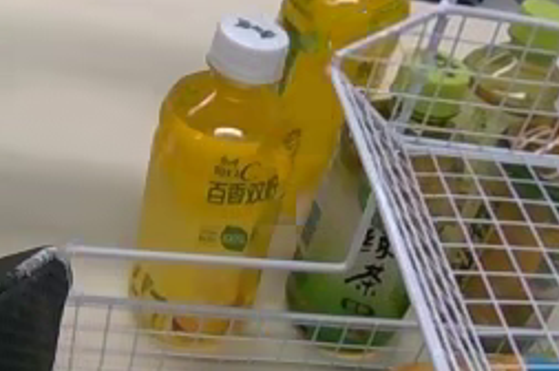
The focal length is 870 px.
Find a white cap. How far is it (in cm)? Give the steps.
Location: (248, 47)
Edge pixels: (213, 42), (284, 59)
Apparent size = √((284 − 213)² + (59 − 42)²) = 73 px
Real size ≈ 2.7 cm
Depth = focal length × real size ÷ apparent size = 870 × 2.7 ÷ 73 = 32.2 cm
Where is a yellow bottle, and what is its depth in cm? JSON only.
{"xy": [219, 162], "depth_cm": 33.8}
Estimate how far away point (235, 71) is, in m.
0.328
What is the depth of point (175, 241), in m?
0.362
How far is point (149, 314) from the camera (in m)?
0.385
